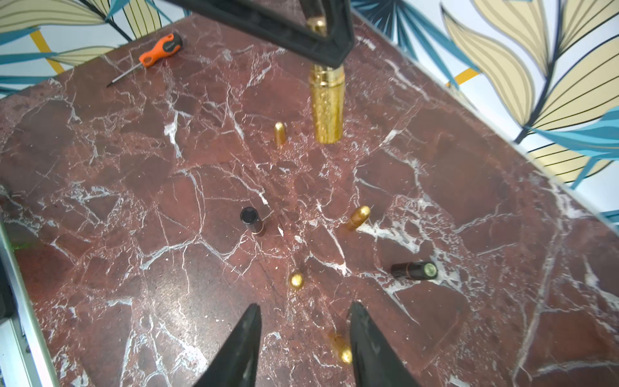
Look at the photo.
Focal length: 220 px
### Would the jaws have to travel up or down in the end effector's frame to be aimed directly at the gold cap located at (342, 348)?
Down.

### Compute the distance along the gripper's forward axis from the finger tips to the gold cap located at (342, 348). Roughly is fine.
66 millimeters.

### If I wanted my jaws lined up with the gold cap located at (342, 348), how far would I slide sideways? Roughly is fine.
Right by 37 millimeters.

